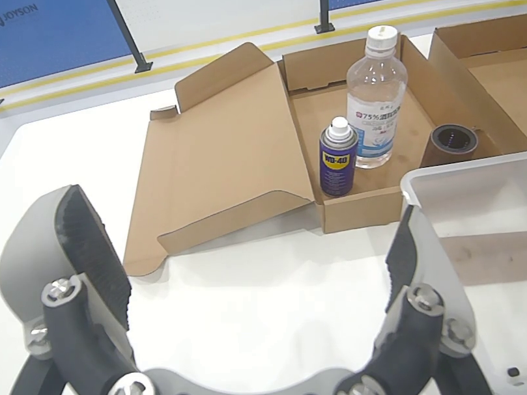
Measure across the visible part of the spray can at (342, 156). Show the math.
Physical size ≈ 4.1 cm
Endpoints: (320, 156), (356, 156)
Size in the image = 356 − 320 = 36 px
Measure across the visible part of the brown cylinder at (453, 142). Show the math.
Physical size ≈ 5.5 cm
Endpoints: (426, 147), (477, 139)
Size in the image = √((477 − 426)² + (147 − 139)²) = 52 px
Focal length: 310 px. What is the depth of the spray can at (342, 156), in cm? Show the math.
Depth = focal length × physical size ÷ size in the image = 310 × 4.1 ÷ 36 = 35.3 cm
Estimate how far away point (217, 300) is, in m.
0.369
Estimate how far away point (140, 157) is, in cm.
55.7
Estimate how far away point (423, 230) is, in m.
0.105
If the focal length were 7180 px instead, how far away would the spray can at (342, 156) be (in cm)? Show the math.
Depth = focal length × physical size ÷ size in the image = 7180 × 4.1 ÷ 36 = 817.7 cm
